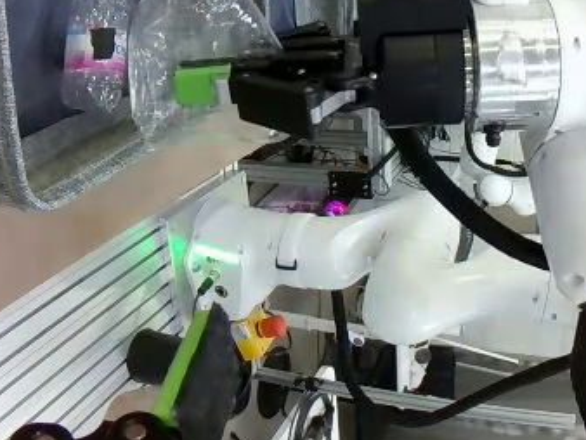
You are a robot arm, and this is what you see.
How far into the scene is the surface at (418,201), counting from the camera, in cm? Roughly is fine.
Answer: Approx. 91 centimetres.
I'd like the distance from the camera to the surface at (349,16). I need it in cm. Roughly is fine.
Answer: Approx. 90 centimetres.
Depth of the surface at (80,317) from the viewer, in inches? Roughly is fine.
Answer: Approx. 30 inches.
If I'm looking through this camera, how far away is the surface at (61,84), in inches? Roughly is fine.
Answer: Approx. 19 inches.
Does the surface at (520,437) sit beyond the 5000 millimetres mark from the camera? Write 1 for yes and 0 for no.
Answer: 0
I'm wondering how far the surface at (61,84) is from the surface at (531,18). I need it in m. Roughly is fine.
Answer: Approx. 0.37 metres.
